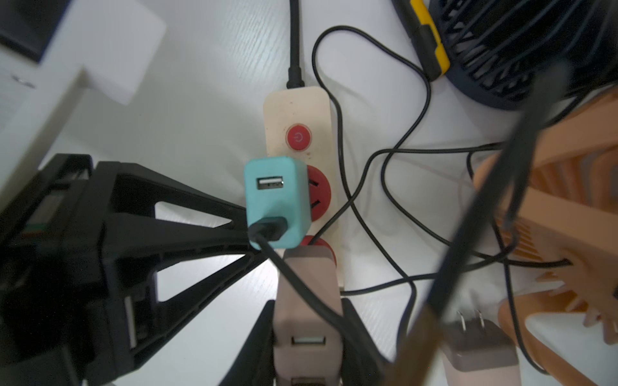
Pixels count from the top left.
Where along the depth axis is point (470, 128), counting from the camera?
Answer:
About 16.5 cm.
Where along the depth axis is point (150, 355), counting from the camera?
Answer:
About 9.5 cm.
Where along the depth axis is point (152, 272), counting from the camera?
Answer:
About 8.6 cm.
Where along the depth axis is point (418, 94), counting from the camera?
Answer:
About 16.6 cm.
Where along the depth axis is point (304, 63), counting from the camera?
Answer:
About 17.1 cm.
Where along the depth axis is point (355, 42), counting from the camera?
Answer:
About 16.8 cm.
